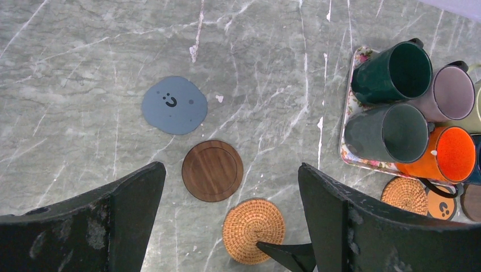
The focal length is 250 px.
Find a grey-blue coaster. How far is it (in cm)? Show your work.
Position in the image: (174, 103)
Edges: (153, 85), (196, 128)
Size in pixels = √((196 - 153)² + (128 - 85)²) = 61 px
Actual size ≈ 8.5 cm
Distance from the camera = focal length · actual size / size in pixels = 250 · 8.5 / 61 = 34.8 cm
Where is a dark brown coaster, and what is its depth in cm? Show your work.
Position in the image: (212, 167)
Edges: (182, 171), (243, 171)
Size in pixels = 243 - 182 = 61 px
Actual size ≈ 8.9 cm
Distance from the camera = focal length · actual size / size in pixels = 250 · 8.9 / 61 = 36.5 cm
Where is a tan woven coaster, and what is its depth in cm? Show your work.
Position in the image: (254, 224)
Edges: (223, 242), (283, 221)
Size in pixels = √((283 - 223)² + (242 - 221)²) = 64 px
Actual size ≈ 9.9 cm
Distance from the camera = focal length · actual size / size in pixels = 250 · 9.9 / 64 = 38.7 cm
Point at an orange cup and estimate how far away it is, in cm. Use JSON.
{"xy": [446, 164], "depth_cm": 38.9}
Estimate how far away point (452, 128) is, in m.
0.379
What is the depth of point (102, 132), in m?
0.326
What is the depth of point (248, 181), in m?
0.378
